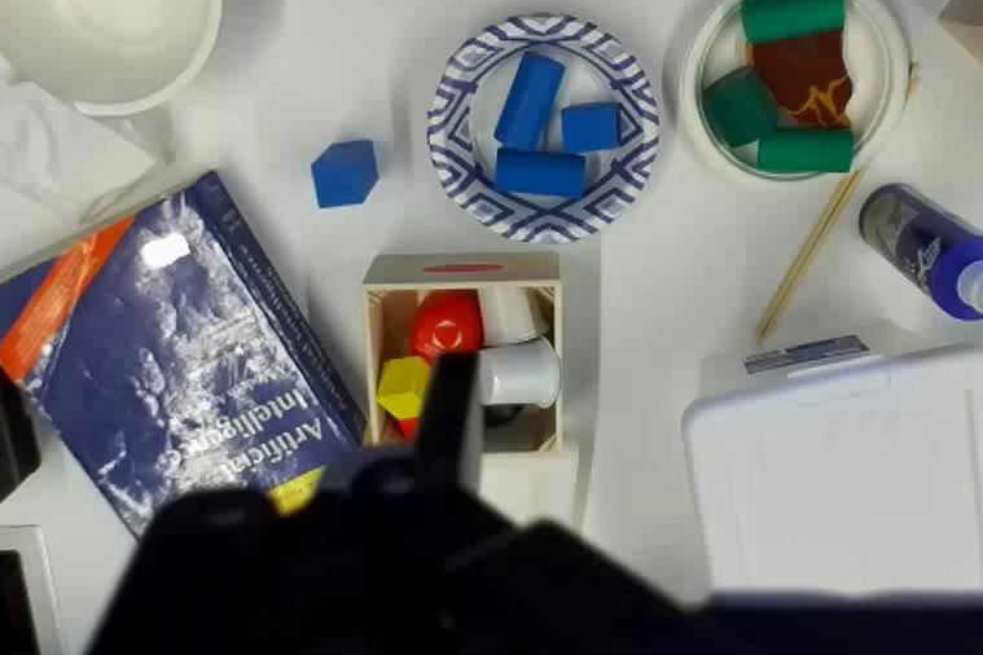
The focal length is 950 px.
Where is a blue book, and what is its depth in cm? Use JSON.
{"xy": [143, 329], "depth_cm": 65.5}
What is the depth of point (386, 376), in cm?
65.4
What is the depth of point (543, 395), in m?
0.648
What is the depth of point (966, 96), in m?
0.662
